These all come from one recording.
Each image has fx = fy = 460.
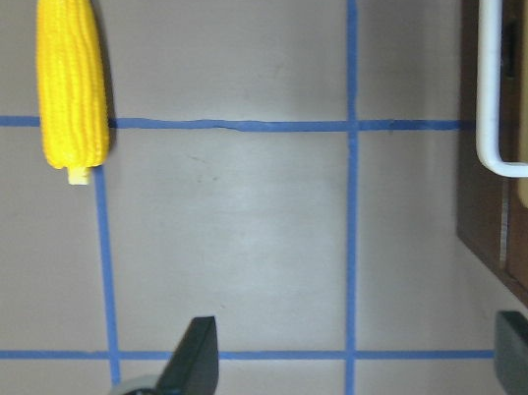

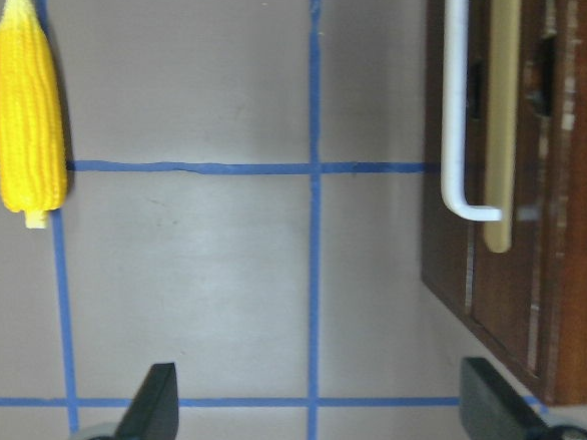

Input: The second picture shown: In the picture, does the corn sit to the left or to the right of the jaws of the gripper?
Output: left
